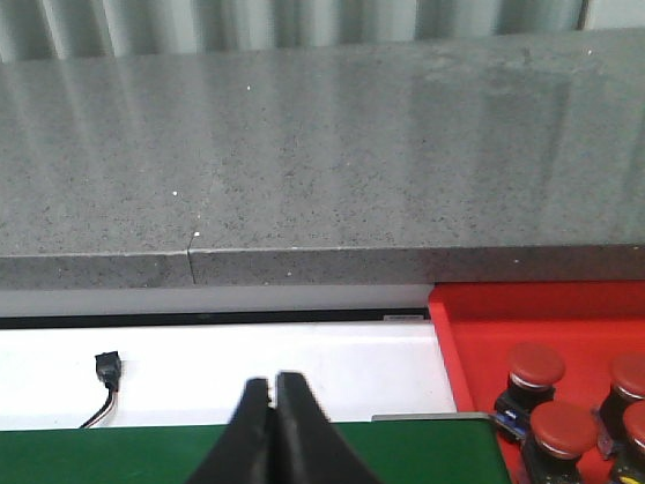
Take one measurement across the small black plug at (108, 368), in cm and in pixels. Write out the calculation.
Actual size ≈ 3.5 cm
Edge pixels: (107, 353), (110, 390)
Size in the image = √((110 - 107)² + (390 - 353)²) = 37 px
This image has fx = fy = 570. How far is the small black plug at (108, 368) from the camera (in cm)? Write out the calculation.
Distance from the camera = focal length × actual size / size in the image = 570 × 3.5 / 37 = 53.9 cm
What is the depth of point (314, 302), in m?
0.558
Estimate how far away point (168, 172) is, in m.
0.640
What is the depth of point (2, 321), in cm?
59.8
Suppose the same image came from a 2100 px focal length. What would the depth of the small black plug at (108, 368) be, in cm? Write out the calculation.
Distance from the camera = focal length × actual size / size in the image = 2100 × 3.5 / 37 = 198.6 cm
